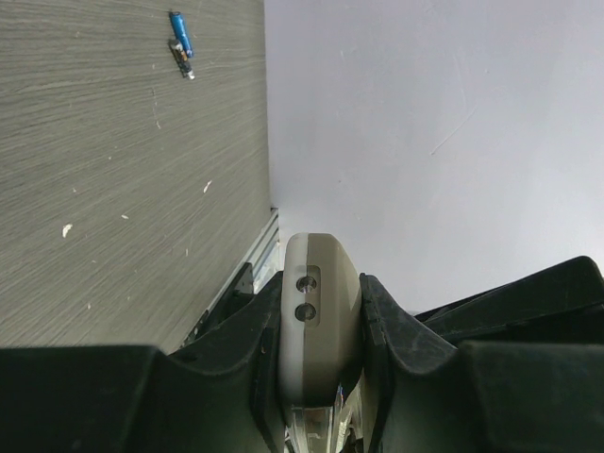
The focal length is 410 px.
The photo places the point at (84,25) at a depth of 28.6cm.
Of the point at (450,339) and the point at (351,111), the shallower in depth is the point at (450,339).
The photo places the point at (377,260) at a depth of 86.3cm.
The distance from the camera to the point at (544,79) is 67.0cm.
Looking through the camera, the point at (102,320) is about 32.6cm away.
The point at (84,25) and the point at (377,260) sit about 68.7cm from each other.
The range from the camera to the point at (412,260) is 84.9cm.
